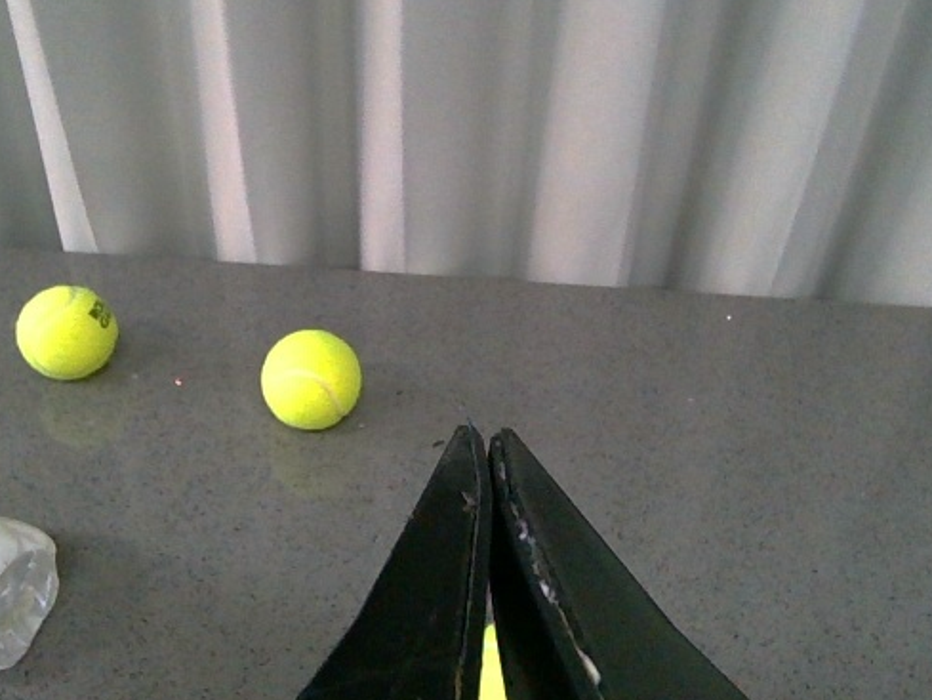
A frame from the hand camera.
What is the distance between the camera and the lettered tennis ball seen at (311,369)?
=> Approximately 49.6 centimetres.
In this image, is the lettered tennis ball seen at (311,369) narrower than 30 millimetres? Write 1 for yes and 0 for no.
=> 0
